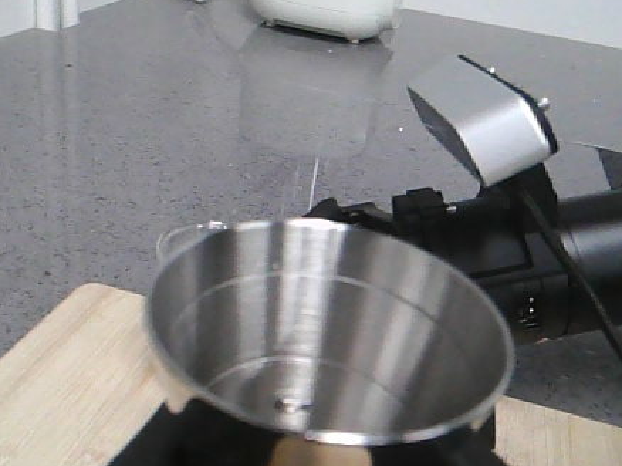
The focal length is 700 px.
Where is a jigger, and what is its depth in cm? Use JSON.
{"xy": [321, 344], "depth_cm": 11.7}
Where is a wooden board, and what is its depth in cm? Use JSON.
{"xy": [37, 428], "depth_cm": 26.6}
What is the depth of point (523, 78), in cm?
95.4
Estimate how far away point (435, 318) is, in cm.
10.7
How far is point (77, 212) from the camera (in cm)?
45.1
